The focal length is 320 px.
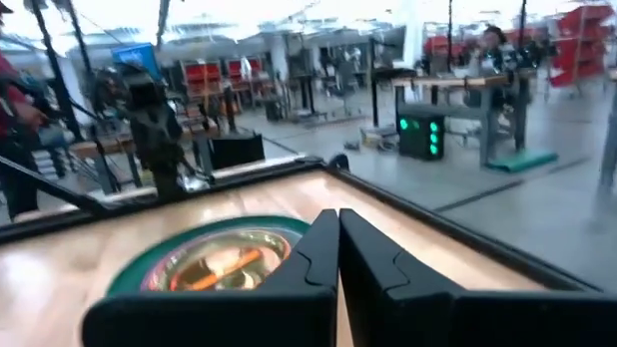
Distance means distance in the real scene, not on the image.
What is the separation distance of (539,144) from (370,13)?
3080 mm

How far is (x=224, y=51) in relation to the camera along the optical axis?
5047 millimetres

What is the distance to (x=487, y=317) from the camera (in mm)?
35

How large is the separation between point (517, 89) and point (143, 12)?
453.3 centimetres

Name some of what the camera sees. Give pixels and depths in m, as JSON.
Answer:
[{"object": "plates", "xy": [210, 259], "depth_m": 0.393}]

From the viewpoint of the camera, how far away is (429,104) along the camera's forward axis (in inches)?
146.62

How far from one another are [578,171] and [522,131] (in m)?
0.605

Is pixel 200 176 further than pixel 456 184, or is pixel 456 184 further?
pixel 456 184

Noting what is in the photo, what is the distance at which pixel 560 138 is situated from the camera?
3.803 m

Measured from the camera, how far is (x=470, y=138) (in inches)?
154.97

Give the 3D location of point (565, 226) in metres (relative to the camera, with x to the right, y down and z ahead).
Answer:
(1.666, 0.347, 2.095)

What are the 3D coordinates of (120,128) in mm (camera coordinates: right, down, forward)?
(-322, -78, 546)

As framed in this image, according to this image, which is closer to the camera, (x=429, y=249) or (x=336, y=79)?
(x=429, y=249)

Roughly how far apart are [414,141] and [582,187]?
5.143 feet

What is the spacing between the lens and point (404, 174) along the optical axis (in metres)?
3.330

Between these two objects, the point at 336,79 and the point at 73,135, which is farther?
the point at 336,79

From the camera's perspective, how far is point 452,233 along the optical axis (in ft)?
1.538

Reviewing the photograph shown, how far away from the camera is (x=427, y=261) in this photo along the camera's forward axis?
0.414 m
